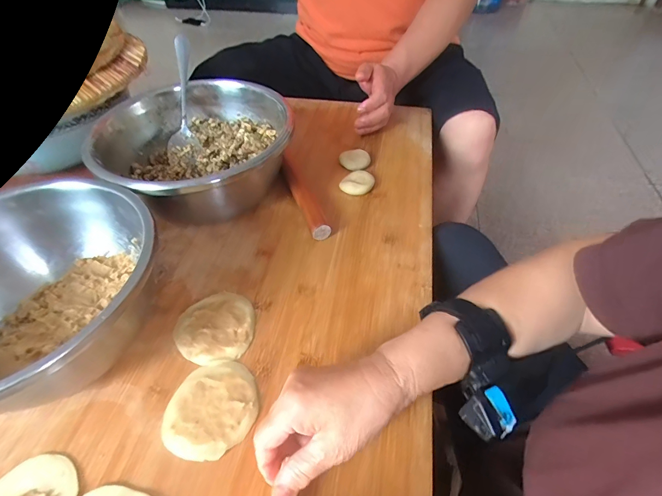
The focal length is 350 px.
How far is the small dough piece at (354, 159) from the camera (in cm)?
54.3
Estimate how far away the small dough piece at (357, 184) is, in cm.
50.5
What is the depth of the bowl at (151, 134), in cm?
48.9
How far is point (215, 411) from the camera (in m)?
0.308
